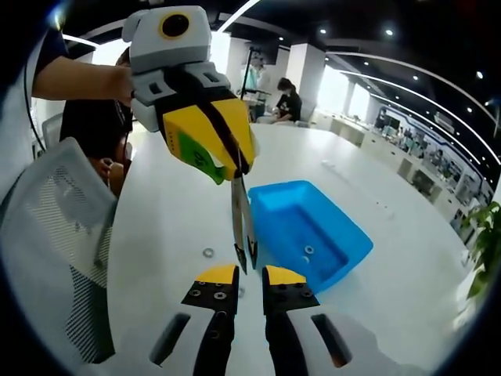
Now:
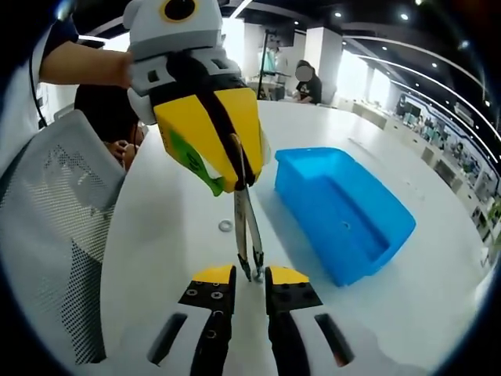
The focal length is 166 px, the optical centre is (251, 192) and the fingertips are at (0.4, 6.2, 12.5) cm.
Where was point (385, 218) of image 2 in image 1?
[345, 240]
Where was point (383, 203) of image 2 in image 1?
[343, 229]
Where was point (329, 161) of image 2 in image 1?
[297, 193]
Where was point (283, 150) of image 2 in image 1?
[255, 187]
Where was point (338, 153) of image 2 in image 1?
[306, 185]
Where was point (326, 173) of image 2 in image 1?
[295, 202]
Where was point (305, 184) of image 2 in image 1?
[274, 216]
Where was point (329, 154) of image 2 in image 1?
[297, 187]
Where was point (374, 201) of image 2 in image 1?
[336, 227]
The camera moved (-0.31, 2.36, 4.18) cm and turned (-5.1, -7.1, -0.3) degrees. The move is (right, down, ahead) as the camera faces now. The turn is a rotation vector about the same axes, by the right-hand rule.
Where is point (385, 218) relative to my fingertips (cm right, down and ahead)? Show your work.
Match in image 1: (345, 240)
Lens distortion: too large to triangulate
Depth ≈ 16.1 cm
Right of the camera ≈ 17.4 cm
Down from the camera ≈ 3.4 cm
From the fingertips = (right, down, depth) − fingertips = (17.4, 3.4, 16.1) − (0.4, 6.2, 12.5) = (17.0, -2.8, 3.6) cm
Is that point where the fingertips would close? no
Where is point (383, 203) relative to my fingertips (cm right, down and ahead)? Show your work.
Match in image 1: (343, 229)
Lens distortion: too large to triangulate
Depth ≈ 16.6 cm
Right of the camera ≈ 17.2 cm
Down from the camera ≈ 1.5 cm
From the fingertips = (right, down, depth) − fingertips = (17.2, 1.5, 16.6) − (0.4, 6.2, 12.5) = (16.8, -4.7, 4.1) cm
Is that point where the fingertips would close? no
